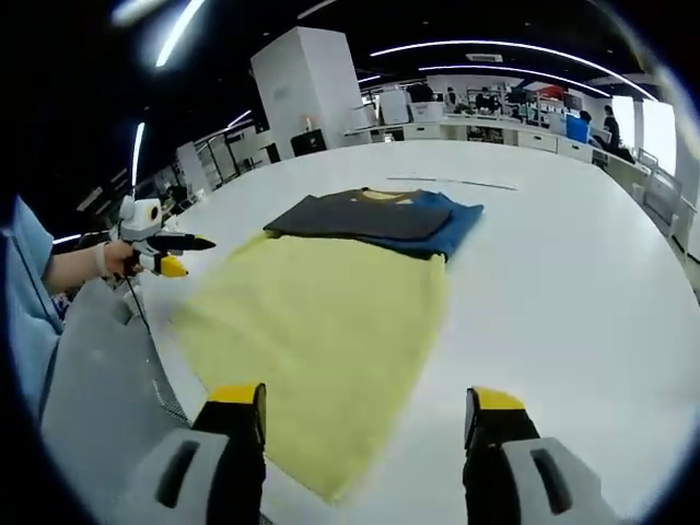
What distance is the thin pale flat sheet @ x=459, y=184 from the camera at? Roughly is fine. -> 41 cm.
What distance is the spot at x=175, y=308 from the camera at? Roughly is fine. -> 29 cm.
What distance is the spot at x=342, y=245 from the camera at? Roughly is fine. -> 31 cm.
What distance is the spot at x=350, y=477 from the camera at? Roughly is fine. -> 10 cm.
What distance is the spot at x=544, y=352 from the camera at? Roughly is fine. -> 13 cm.
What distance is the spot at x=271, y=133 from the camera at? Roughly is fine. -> 260 cm.
